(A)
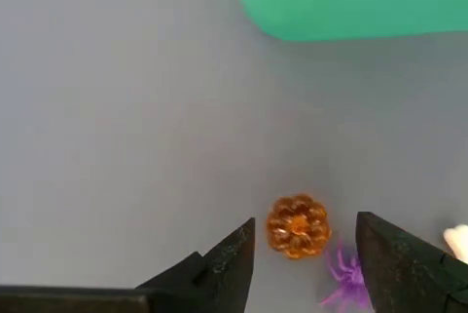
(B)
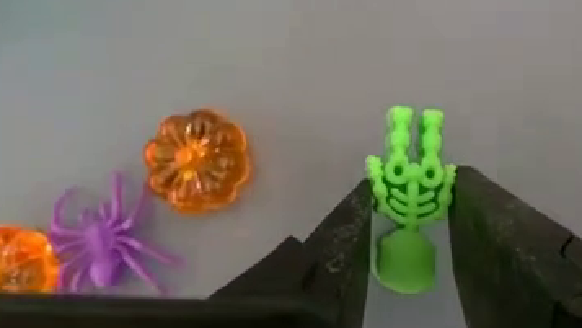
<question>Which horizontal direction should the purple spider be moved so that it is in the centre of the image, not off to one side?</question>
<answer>Right.</answer>
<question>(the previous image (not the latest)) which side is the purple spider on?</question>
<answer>Right.</answer>
